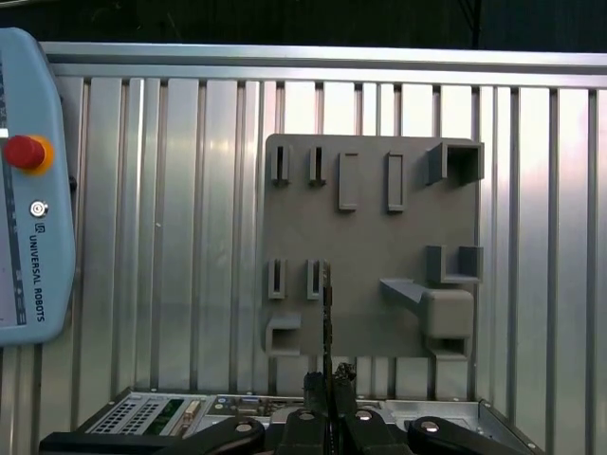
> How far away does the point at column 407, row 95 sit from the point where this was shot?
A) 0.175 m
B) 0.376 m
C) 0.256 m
B
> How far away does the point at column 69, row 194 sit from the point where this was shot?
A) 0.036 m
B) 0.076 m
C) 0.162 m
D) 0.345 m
D
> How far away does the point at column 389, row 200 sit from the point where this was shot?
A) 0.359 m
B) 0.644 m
A
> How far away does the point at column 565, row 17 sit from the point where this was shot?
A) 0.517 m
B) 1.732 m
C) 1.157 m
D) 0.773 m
C
